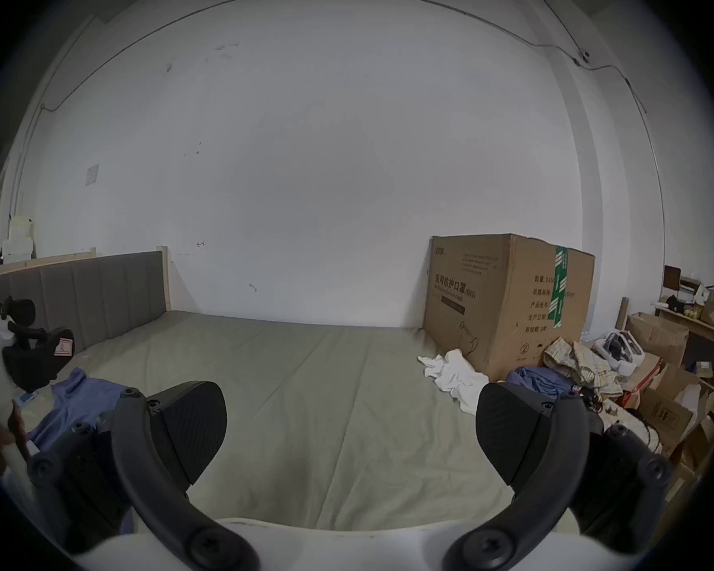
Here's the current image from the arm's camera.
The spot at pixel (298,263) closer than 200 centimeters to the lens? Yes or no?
Yes.
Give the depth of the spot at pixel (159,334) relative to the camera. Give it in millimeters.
752 millimeters.
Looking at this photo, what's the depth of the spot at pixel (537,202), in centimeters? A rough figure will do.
I'd estimate 115 centimeters.
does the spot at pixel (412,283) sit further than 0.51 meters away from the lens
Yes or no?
Yes.
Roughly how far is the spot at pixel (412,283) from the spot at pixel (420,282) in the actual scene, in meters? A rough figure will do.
roughly 0.04 meters
